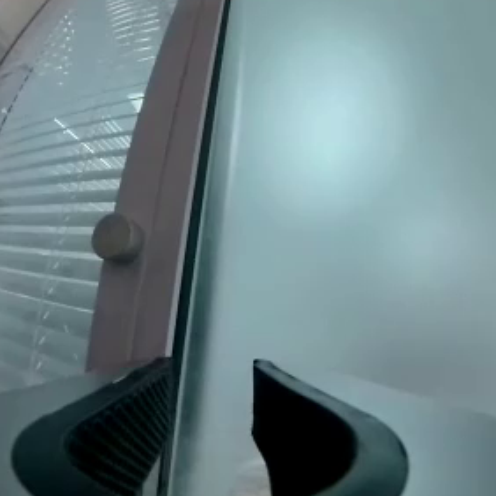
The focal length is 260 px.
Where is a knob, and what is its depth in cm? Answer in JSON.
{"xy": [116, 236], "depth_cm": 16.3}
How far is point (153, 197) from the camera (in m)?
0.171
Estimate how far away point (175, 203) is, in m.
0.170
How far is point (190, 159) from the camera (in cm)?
17.8
